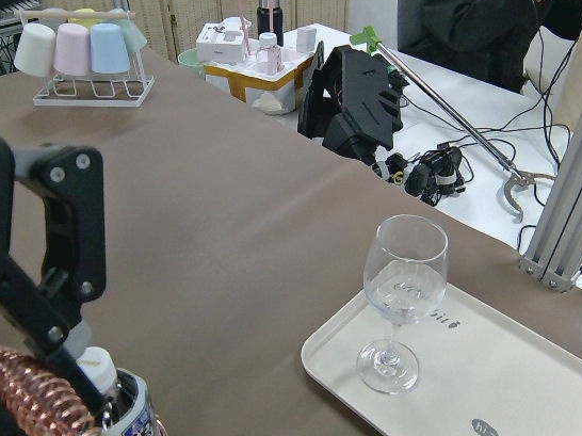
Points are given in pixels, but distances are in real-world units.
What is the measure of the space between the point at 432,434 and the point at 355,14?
2.631 meters

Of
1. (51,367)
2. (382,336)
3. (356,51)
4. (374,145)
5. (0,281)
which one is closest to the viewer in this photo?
(0,281)

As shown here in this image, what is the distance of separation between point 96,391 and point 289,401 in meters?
0.359

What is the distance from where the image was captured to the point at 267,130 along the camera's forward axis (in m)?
0.978

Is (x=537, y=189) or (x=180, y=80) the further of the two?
(x=180, y=80)

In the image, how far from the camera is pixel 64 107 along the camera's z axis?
42.06 inches

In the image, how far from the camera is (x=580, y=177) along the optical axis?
1.797ft

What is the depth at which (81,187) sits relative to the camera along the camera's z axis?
0.183 meters

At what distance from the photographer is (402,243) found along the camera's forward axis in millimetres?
463

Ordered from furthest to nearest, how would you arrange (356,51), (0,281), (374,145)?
(356,51) → (374,145) → (0,281)

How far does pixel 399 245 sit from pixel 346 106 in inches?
21.39

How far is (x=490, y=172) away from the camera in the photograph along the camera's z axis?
1034 millimetres

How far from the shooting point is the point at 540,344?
57.2 cm

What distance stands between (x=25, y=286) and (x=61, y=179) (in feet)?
0.126

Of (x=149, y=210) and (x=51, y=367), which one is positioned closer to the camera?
(x=51, y=367)

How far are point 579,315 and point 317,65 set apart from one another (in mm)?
755

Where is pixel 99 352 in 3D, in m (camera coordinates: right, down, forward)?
(-0.131, 0.092, 0.344)

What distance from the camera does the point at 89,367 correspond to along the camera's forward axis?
338 millimetres

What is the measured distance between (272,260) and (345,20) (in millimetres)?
2324

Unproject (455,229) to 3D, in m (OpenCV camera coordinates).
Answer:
(0.248, 0.018, 0.736)

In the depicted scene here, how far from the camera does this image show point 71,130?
99.2cm

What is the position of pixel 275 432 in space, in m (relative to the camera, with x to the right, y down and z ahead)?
(-0.016, 0.219, 0.508)

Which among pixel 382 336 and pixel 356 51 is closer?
pixel 382 336
